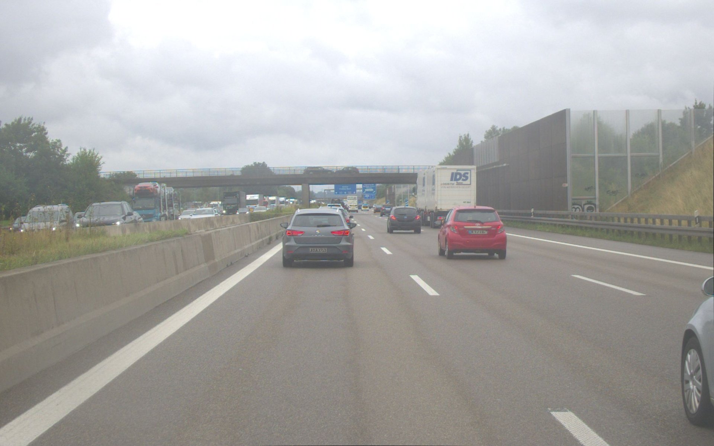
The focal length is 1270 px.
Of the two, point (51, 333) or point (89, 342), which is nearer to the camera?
point (51, 333)

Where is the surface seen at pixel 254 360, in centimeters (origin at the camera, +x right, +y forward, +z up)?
(-98, 1252, -139)

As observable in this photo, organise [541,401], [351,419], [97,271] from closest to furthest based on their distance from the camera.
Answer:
[351,419] < [541,401] < [97,271]

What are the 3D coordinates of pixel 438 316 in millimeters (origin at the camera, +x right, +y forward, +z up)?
(1145, 17287, -1325)

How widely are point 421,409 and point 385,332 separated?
561 centimetres

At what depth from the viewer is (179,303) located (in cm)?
1923

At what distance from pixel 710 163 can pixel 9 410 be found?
68131mm

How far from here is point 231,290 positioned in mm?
22126

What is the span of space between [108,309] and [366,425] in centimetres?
661

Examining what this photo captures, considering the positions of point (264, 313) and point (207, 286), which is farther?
point (207, 286)

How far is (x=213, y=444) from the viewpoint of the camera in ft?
26.6

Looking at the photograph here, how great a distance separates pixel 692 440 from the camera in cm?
830

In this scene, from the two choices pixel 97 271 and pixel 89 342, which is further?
pixel 97 271

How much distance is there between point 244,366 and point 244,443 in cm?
373

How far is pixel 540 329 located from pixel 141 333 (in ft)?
15.7

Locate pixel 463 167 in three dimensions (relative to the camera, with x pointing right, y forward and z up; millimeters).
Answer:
(6747, 78894, 3138)

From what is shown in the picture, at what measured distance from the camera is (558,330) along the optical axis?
15482 mm

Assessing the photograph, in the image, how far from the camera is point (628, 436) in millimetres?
8442

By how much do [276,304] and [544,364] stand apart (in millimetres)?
7522

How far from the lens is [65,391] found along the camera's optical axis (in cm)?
1028

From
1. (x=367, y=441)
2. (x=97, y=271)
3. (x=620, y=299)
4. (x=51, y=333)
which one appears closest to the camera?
(x=367, y=441)

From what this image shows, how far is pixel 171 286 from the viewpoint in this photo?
19.5 meters

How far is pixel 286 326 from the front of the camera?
15.8 meters
